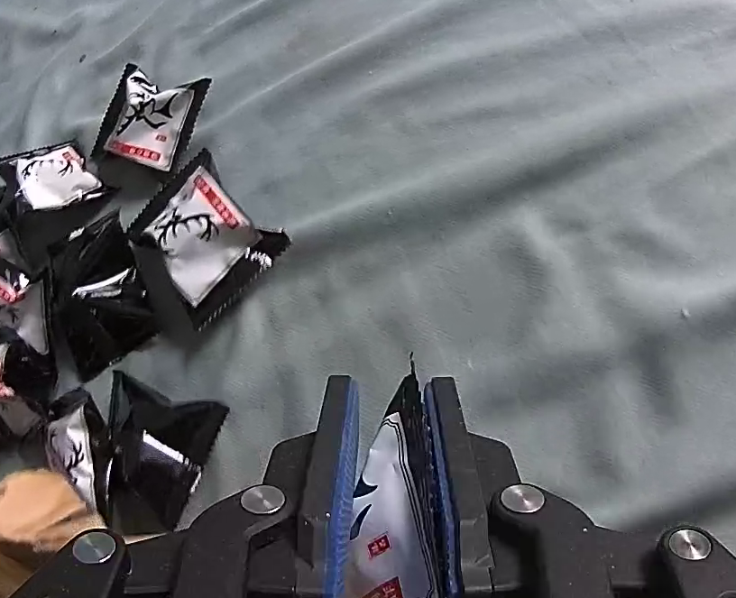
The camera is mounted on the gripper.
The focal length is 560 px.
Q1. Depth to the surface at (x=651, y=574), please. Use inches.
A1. 2.7 inches

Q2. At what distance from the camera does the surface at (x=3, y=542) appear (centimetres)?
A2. 15.4 centimetres

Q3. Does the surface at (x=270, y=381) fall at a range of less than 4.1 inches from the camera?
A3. No

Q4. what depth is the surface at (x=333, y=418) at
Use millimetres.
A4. 106 millimetres

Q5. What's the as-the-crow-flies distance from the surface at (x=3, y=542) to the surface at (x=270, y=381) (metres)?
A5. 0.128 metres

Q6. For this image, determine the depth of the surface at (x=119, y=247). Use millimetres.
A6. 242 millimetres

